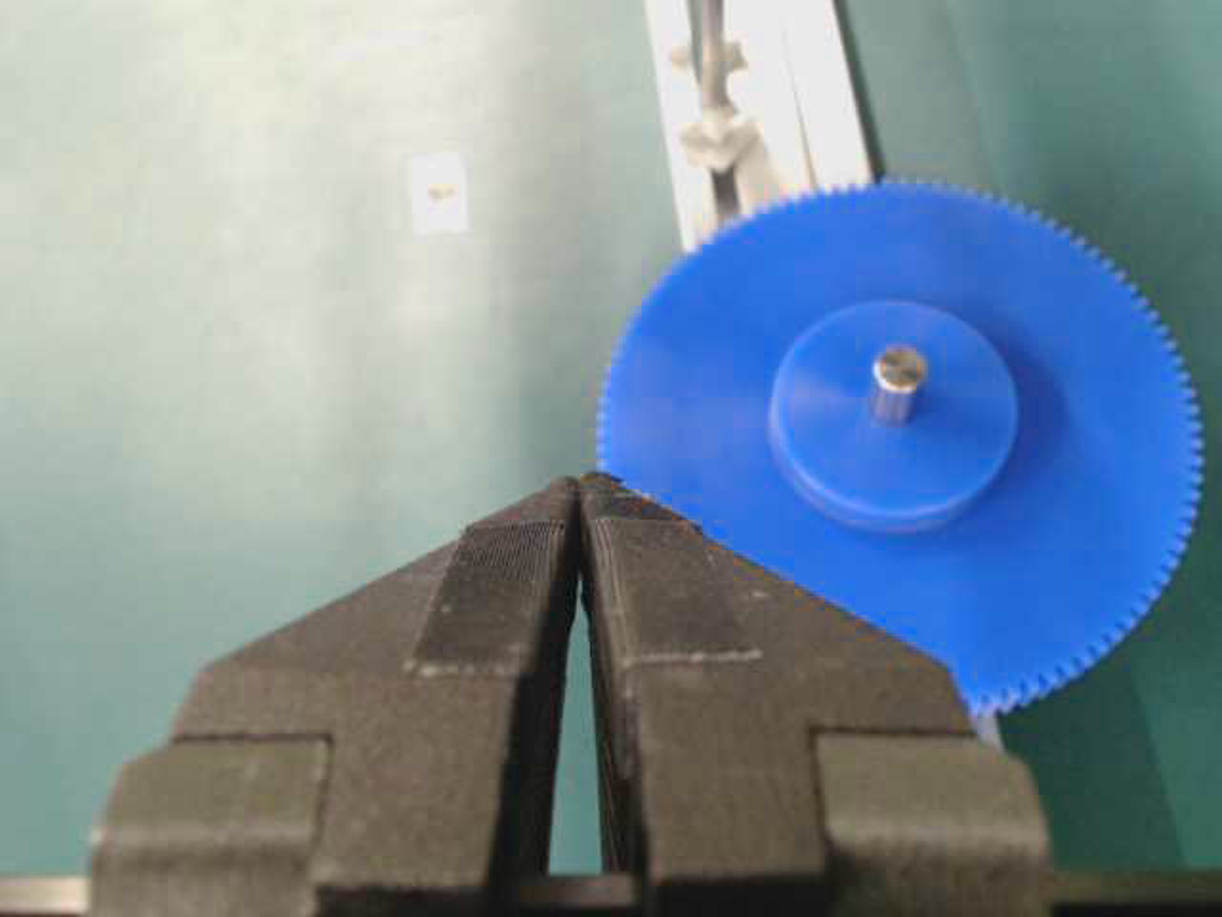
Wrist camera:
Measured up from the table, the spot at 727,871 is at 28 centimetres.
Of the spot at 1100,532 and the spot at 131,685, the spot at 131,685 is lower.
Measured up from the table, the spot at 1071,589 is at 5 centimetres.
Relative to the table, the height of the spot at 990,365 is 6 centimetres.
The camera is 34 centimetres above the table.
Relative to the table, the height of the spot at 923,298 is 5 centimetres.
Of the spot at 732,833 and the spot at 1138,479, the spot at 1138,479 is lower.
